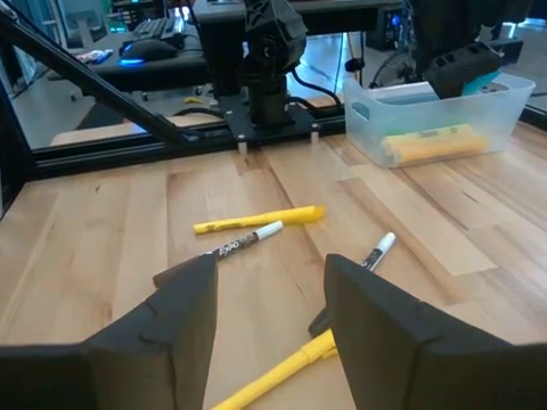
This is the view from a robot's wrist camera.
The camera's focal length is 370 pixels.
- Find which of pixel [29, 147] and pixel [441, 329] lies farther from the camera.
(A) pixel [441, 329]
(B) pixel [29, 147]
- B
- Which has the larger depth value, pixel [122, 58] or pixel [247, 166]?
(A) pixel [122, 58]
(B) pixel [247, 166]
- A
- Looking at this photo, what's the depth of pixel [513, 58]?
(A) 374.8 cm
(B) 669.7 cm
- A
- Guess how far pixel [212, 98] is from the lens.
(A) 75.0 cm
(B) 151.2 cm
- A
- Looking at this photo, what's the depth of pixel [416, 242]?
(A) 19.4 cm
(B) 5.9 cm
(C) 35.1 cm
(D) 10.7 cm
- C
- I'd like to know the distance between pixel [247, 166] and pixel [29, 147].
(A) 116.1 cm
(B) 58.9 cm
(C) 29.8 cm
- C
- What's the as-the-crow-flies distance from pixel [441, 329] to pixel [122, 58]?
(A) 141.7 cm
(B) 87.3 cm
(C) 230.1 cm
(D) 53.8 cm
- B
